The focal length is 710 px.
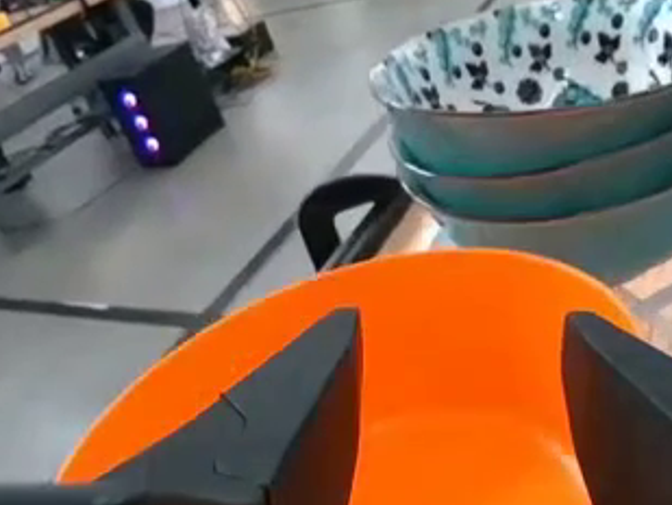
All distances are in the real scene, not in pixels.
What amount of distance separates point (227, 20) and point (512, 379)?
487.5 centimetres

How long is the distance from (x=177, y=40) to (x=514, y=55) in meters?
3.76

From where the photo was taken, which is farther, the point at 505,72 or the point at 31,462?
the point at 31,462

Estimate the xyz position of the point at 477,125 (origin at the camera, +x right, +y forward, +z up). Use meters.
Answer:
(0.038, 0.183, 0.034)

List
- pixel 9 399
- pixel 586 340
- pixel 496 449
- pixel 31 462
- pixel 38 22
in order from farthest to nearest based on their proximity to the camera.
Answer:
pixel 38 22
pixel 9 399
pixel 31 462
pixel 496 449
pixel 586 340

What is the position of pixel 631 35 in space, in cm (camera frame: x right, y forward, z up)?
(10.8, 24.5, 7.9)

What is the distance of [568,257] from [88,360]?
2357 mm

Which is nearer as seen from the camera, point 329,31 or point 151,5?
point 151,5

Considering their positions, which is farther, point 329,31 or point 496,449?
point 329,31

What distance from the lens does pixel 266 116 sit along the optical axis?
3895mm

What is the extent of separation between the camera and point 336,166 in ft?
9.91

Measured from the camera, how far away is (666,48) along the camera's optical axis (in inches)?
9.21

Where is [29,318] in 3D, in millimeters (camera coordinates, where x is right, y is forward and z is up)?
(-1137, 2770, -245)

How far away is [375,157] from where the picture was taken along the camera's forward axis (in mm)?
2952

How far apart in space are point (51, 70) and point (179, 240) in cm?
141.0

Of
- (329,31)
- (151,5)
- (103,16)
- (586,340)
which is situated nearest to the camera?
(586,340)

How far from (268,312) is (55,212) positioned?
3.68 meters

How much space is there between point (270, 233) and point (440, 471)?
2.52 metres

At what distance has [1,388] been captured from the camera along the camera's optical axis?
240.7cm

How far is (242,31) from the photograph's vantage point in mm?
4717

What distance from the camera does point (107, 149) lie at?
3805 millimetres

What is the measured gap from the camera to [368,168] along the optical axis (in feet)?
9.49

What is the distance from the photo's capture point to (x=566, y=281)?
156 millimetres
